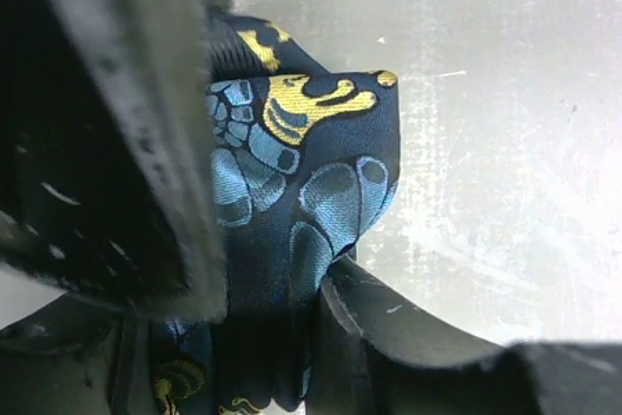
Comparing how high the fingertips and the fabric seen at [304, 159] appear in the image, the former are lower.
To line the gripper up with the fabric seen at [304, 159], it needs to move 13 mm to the right.
